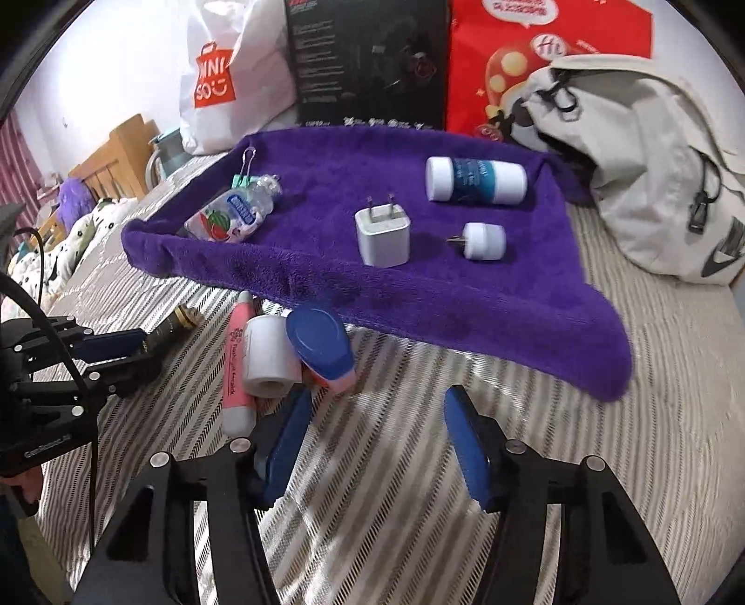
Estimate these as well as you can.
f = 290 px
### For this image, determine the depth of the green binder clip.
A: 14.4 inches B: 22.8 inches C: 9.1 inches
C

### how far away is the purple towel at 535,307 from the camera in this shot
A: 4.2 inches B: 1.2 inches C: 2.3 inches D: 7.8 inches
A

